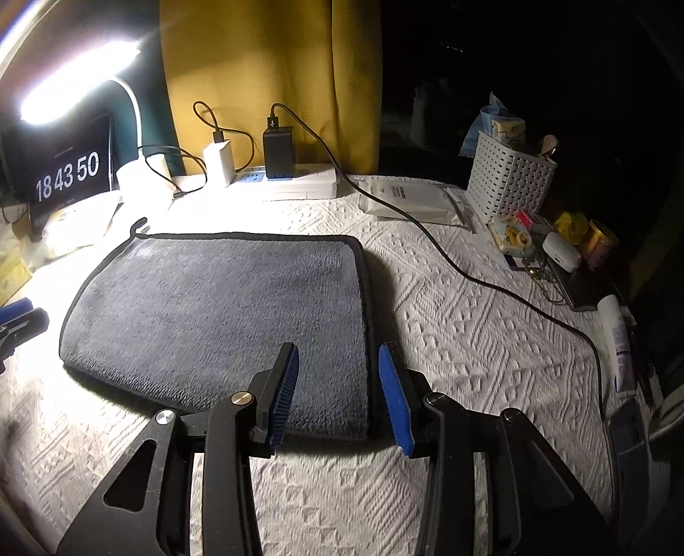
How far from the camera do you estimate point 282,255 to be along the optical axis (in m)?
0.249

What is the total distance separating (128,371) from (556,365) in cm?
35.5

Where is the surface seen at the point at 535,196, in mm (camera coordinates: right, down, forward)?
(275, -116, 280)

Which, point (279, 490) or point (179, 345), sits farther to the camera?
point (179, 345)

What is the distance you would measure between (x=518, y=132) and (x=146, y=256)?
48.2 cm

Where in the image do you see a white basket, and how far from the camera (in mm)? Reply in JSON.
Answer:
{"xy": [509, 179], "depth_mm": 271}

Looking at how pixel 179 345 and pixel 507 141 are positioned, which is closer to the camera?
pixel 179 345

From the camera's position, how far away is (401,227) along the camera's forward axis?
30.5 cm

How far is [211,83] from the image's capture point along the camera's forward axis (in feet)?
0.888

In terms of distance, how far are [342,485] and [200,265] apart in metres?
0.226

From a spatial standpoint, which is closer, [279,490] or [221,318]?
[279,490]

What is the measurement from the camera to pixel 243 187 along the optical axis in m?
0.326

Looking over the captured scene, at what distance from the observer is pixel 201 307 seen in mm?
199

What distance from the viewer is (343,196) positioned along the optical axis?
358 mm

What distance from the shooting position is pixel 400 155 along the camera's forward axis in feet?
1.264

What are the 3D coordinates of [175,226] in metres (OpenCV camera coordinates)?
(-0.214, -0.069, 0.293)

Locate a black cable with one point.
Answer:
(469,277)

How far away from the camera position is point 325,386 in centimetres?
15.2

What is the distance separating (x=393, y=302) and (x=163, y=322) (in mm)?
200
